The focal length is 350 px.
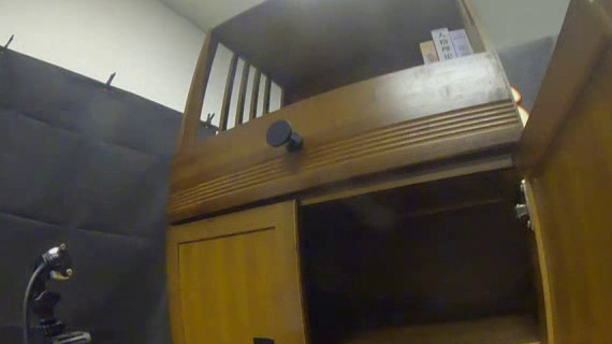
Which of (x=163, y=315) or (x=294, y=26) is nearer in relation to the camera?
(x=294, y=26)

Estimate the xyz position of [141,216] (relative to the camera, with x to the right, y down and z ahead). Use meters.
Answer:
(-0.649, 0.164, 1.220)

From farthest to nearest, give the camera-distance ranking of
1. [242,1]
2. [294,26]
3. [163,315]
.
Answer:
[242,1], [163,315], [294,26]

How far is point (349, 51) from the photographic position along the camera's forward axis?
2.757 ft

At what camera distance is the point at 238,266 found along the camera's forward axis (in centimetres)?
45.0

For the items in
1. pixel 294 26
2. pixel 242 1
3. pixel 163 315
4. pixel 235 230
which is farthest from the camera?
pixel 242 1

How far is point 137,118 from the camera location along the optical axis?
1.361m

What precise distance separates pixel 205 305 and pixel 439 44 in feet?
2.282

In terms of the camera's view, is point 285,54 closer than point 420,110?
No

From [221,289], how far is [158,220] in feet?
3.097

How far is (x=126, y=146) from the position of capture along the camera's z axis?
1272mm

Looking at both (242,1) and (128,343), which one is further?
(242,1)

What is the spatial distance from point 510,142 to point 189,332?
537 millimetres

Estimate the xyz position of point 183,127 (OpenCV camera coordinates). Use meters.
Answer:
(-0.250, -0.106, 0.659)

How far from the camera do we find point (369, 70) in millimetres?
863

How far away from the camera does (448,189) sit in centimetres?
39.0

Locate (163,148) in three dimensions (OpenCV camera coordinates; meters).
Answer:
(-0.626, -0.131, 1.415)

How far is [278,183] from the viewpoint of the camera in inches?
17.80

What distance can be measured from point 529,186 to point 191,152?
52.3 centimetres

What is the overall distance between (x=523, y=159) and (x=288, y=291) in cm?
31.3

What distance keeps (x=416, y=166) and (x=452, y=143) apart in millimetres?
49

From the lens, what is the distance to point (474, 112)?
34.4cm

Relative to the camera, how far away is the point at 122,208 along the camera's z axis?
117.4 centimetres
